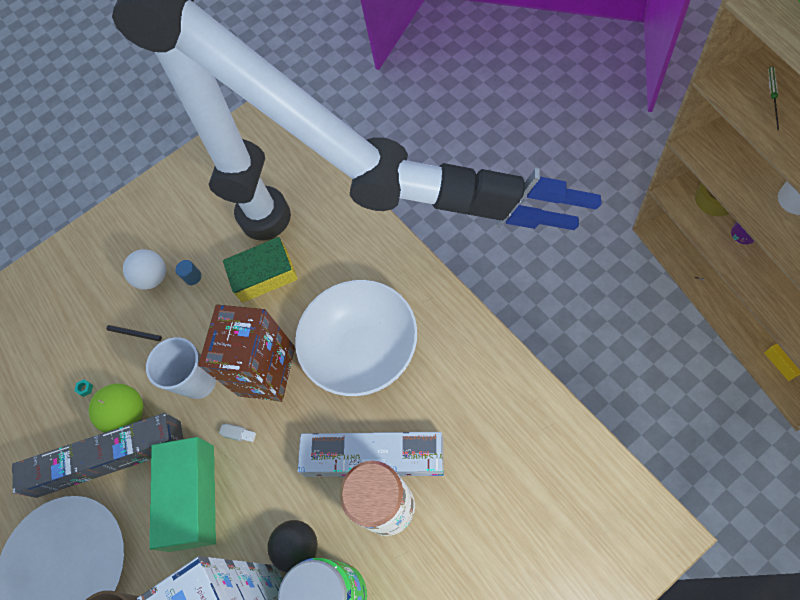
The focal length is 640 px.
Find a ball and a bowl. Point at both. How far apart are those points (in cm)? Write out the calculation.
Ball: pixel (291, 544), depth ≈ 70.7 cm
Bowl: pixel (356, 338), depth ≈ 85.5 cm
Offset in the image plane ≈ 22.6 cm
Depth offset = 85.5 - 70.7 = 14.8 cm
Distance = √(offset in the image plane² + depth offset²) = √(22.6² + 14.8²) = 27.0 cm
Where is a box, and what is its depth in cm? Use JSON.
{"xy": [247, 352], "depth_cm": 72.8}
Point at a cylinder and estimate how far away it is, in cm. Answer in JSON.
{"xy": [188, 272], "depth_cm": 89.8}
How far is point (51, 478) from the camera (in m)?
0.784
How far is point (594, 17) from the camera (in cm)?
225.0
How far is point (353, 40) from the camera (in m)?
2.351
